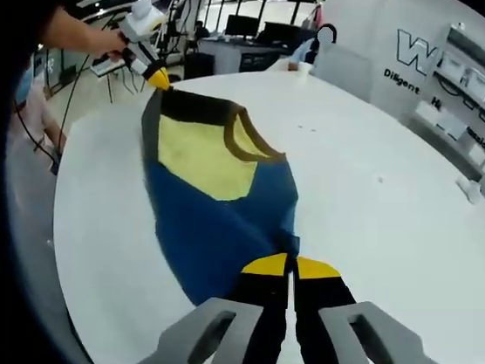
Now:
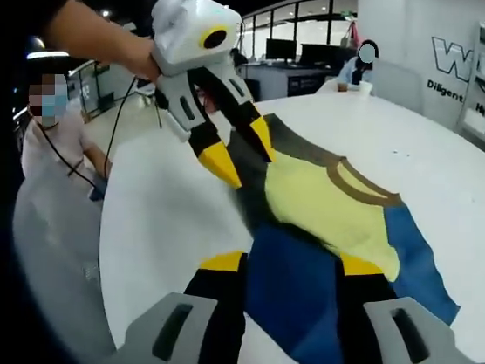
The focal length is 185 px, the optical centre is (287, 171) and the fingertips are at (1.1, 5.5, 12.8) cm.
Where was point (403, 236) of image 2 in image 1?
[270, 190]
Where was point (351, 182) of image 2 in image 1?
[240, 142]
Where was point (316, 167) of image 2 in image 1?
[214, 127]
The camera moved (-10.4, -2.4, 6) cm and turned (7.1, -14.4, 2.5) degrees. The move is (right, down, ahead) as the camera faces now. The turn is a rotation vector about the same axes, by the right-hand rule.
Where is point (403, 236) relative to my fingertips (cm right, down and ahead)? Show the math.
Same point in image 1: (270, 190)
Lens distortion: too large to triangulate
Depth ≈ 19.0 cm
Right of the camera ≈ 14.6 cm
Down from the camera ≈ 8.3 cm
Offset = (right, down, depth) − fingertips = (14.6, 8.3, 19.0) − (1.1, 5.5, 12.8) = (13.5, 2.8, 6.2) cm
Is that point where the fingertips would close? no
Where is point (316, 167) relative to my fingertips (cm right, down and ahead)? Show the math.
Same point in image 1: (214, 127)
Lens distortion: too large to triangulate
Depth ≈ 30.5 cm
Right of the camera = (x − centre x) × depth / focal length = (316 − 287) × 30.5 / 185 = 4.8 cm
Down from the camera = (y − centre y) × depth / focal length = (167 − 171) × 30.5 / 185 = -0.7 cm
Offset = (right, down, depth) − fingertips = (4.8, -0.7, 30.5) − (1.1, 5.5, 12.8) = (3.7, -6.2, 17.7) cm
Is that point where the fingertips would close? no
